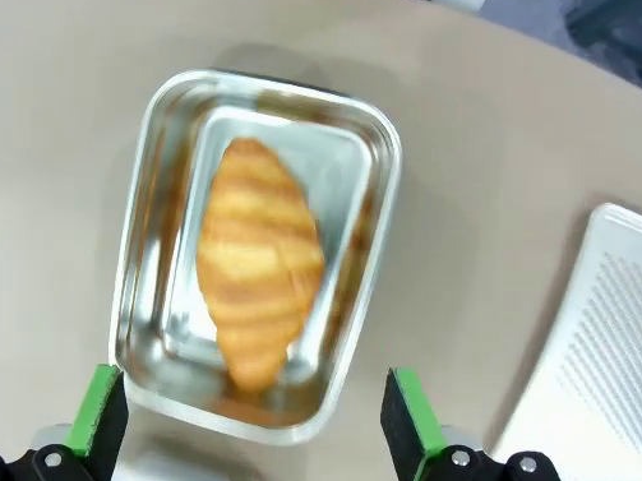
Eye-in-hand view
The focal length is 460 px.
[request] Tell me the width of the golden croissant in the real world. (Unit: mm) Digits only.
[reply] 67
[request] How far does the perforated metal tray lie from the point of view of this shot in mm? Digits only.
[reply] 243
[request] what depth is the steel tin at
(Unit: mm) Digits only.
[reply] 236
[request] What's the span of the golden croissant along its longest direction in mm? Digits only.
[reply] 128
